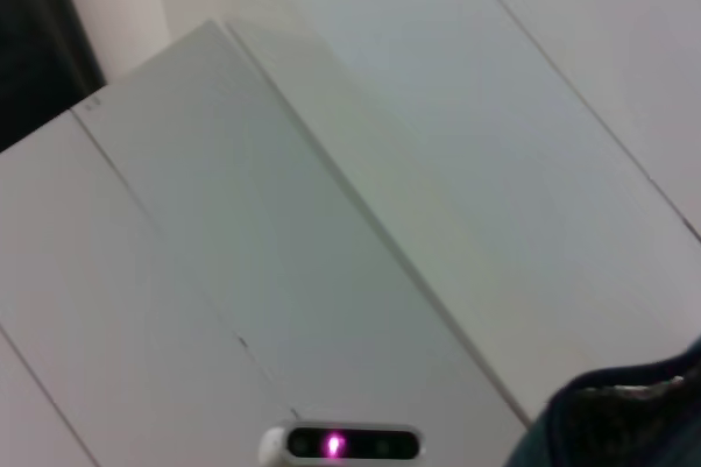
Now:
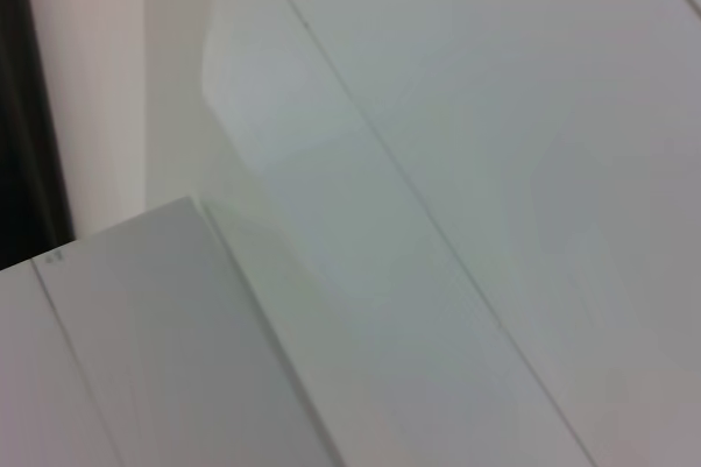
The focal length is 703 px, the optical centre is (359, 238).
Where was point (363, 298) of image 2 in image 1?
[408, 83]
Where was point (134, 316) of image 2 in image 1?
[183, 149]
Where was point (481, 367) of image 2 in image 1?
[541, 127]
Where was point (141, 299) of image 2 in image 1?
[186, 132]
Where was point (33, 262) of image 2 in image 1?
[73, 112]
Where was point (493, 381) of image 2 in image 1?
[555, 139]
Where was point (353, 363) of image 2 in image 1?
[407, 159]
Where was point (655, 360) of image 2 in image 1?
out of view
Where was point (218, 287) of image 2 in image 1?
[259, 109]
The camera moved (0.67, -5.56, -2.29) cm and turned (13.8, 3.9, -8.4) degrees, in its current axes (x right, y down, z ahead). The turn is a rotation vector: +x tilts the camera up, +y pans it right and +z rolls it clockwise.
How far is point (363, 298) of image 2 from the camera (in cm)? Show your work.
In image 1: (408, 83)
Lens distortion: small
With the camera's turn undone = (408, 83) rotated by (-13.8, -3.9, 8.4) degrees = (369, 260)
Shift in y = 260 - 298 = -38 px
Pixels from centre = 260 - 238 = 22 px
Depth = (focal length * move down - pixels from centre * move ahead) / shift = (703 * (-5.56) - 22 * (-2.29)) / (-38) = (-3908.68 - (-50.38)) / (-38) = -3858.3 / (-38) = 101.5 cm
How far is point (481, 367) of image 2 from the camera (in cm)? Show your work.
In image 1: (541, 127)
Lens distortion: small
With the camera's turn undone = (541, 127) rotated by (-13.8, -3.9, 8.4) degrees = (492, 321)
Shift in y = 321 - 367 = -46 px
Pixels from centre = 321 - 238 = 83 px
Depth = (focal length * move down - pixels from centre * move ahead) / shift = (703 * (-5.56) - 83 * (-2.29)) / (-46) = (-3908.68 - (-190.07)) / (-46) = -3718.61 / (-46) = 80.8 cm
